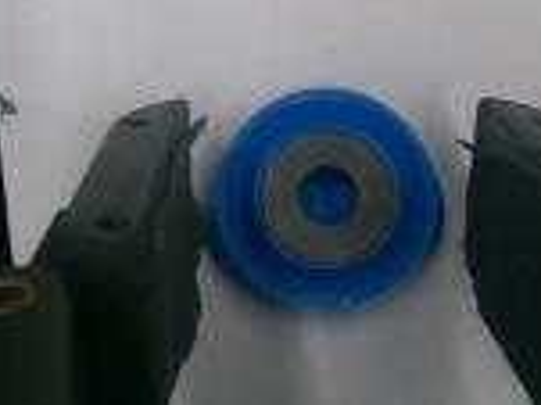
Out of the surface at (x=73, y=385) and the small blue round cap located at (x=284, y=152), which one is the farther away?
small blue round cap located at (x=284, y=152)
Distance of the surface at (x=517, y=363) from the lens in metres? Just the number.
0.082
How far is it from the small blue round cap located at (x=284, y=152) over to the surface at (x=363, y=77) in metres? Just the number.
0.019
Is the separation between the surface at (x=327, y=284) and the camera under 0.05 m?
No
